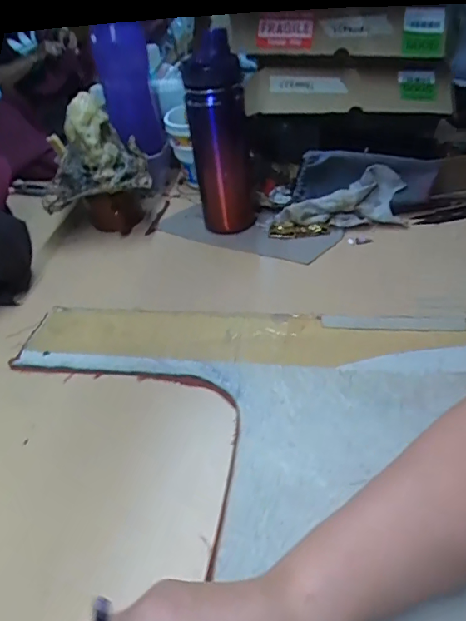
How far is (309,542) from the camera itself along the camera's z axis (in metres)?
0.256

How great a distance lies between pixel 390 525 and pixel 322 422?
0.139 metres

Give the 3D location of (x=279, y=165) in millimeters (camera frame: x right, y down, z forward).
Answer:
(70, -221, 708)

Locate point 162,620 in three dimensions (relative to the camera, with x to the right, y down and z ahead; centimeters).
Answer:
(-3.2, 14.2, 21.3)

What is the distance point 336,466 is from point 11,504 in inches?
9.88

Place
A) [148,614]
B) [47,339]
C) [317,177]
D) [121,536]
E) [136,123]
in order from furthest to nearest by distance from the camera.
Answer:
[136,123], [317,177], [47,339], [121,536], [148,614]

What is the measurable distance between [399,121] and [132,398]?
0.512 meters

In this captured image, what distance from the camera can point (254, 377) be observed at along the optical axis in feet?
1.401

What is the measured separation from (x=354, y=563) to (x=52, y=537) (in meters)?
0.218

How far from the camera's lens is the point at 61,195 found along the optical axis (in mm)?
619

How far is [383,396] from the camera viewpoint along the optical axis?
0.395m

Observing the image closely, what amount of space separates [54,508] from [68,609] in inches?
2.94

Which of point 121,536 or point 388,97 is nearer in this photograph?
point 121,536

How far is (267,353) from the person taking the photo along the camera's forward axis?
45.4 cm

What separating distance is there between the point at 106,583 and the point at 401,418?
0.248 m

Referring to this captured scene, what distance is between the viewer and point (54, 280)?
0.589 metres

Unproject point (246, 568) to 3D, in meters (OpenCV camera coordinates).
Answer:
(0.009, 0.166, 0.300)

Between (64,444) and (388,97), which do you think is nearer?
(64,444)

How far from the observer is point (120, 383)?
17.32 inches

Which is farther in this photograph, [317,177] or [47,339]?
[317,177]

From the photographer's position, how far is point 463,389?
0.395 m

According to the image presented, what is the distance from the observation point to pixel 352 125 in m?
0.648

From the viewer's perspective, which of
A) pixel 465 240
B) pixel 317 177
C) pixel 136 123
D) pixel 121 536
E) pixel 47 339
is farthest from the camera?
pixel 136 123
